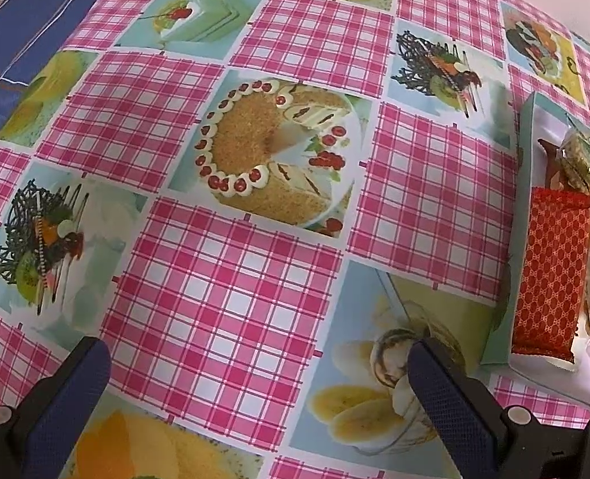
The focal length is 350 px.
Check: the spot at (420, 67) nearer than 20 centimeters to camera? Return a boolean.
false
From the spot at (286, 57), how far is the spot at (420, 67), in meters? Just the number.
0.116
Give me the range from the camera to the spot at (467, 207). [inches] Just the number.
8.9
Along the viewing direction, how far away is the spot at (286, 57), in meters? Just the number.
0.260
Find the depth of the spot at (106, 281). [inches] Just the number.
7.6
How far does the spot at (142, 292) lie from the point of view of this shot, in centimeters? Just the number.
19.4
